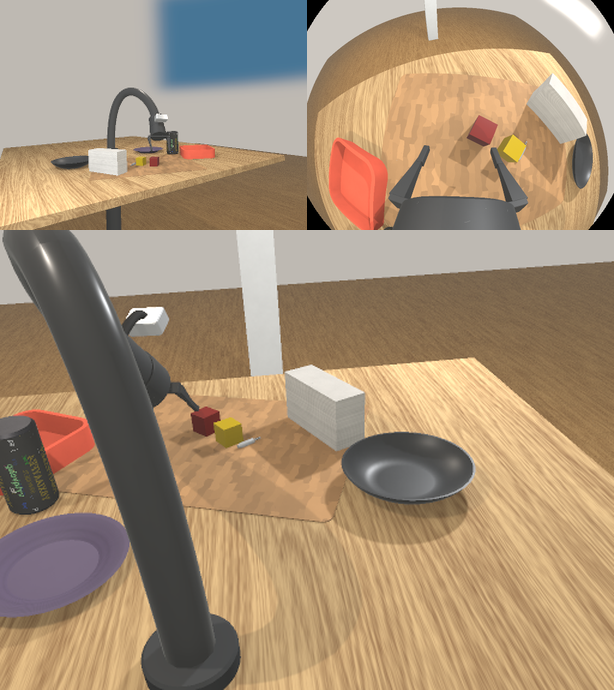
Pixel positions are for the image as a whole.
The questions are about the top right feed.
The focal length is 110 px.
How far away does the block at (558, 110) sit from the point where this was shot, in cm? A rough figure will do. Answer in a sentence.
From the viewpoint of this photo, the block at (558, 110) is 16 cm away.
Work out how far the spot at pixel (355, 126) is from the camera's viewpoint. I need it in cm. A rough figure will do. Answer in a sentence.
Seen from the camera, the spot at pixel (355, 126) lies at a depth of 17 cm.
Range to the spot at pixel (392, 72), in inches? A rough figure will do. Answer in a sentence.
Seen from the camera, the spot at pixel (392, 72) lies at a depth of 9 in.
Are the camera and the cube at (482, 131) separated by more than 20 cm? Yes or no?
No
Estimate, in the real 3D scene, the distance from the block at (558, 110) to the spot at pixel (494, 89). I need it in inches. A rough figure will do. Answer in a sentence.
The segment joining the block at (558, 110) and the spot at pixel (494, 89) has a length of 6 in.
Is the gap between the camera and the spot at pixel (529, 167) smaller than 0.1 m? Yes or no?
No
